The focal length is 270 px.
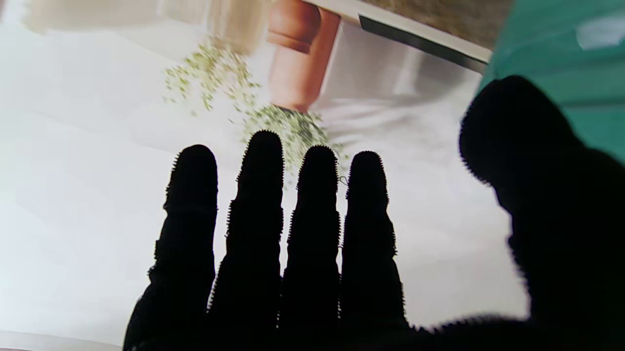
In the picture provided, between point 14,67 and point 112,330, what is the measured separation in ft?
1.534

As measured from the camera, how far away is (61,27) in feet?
1.348

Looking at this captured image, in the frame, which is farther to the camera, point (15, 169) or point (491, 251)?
point (491, 251)

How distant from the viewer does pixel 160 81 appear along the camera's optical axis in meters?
0.422

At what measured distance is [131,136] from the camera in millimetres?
432

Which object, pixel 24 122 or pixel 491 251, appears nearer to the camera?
pixel 24 122

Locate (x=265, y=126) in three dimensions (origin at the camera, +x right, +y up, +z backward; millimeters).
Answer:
(-63, 78, -441)

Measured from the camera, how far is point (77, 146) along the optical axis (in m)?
0.430

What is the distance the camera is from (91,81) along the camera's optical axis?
0.420 meters

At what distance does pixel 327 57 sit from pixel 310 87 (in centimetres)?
5.6

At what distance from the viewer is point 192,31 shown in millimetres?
409

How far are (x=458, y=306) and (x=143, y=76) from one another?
0.694 m

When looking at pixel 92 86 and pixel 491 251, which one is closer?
pixel 92 86

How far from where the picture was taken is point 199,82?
42.3cm

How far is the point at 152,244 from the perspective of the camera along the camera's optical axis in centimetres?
45.4

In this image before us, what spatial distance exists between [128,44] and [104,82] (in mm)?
72

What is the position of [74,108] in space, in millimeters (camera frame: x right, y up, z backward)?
(-367, 106, -423)

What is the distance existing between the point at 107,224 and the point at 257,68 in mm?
360

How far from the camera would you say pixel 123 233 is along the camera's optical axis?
449 mm

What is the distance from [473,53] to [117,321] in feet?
2.416

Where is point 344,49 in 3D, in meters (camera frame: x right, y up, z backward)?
(0.066, 0.201, -0.429)
